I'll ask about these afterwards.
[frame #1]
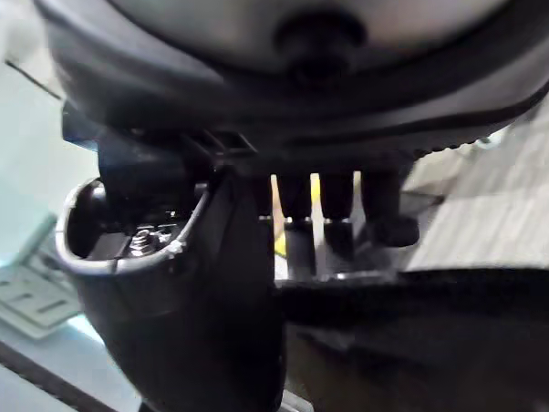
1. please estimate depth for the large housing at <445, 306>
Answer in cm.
~6.1 centimeters
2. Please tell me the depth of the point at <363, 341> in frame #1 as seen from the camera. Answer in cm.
~7.5 centimeters
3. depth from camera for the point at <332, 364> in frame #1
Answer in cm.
~8.3 centimeters
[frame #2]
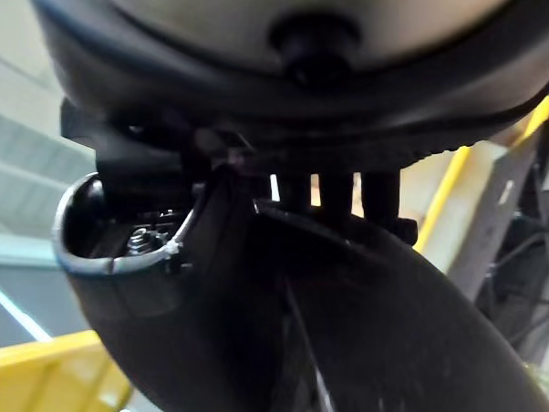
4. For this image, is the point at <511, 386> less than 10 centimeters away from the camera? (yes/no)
yes
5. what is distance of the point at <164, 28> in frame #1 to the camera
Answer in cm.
~4.8 centimeters
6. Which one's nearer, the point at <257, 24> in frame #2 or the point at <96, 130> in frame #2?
the point at <257, 24> in frame #2
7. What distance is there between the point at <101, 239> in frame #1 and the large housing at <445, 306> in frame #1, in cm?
~8.3 centimeters
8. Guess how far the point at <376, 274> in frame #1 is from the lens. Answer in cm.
~7.6 centimeters
